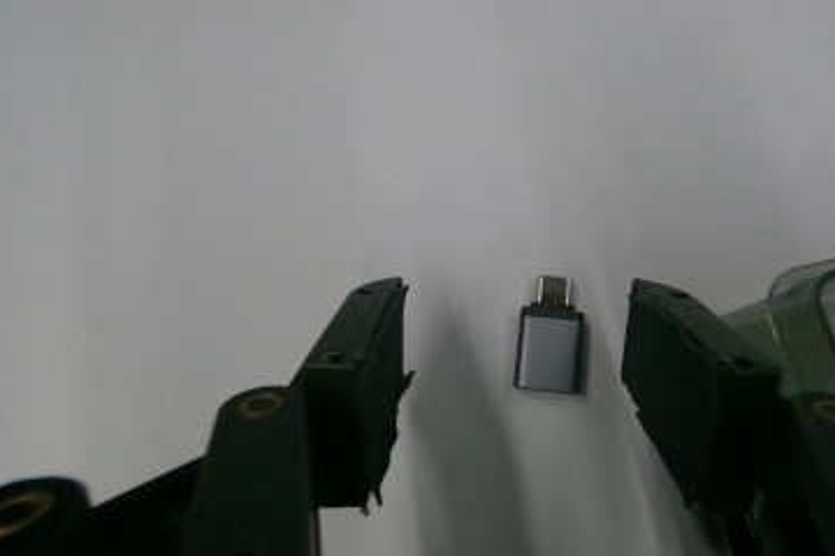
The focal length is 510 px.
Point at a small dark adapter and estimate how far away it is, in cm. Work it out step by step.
Position in the image: (550, 337)
Endpoints: (546, 389), (554, 278)
Apparent span = √((554 − 546)² + (389 − 278)²) = 111 px
Real span ≈ 2.5 cm
Depth = focal length × real span / apparent span = 510 × 2.5 / 111 = 11.5 cm
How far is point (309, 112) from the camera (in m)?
0.135
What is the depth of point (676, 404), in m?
0.076
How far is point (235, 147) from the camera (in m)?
0.133
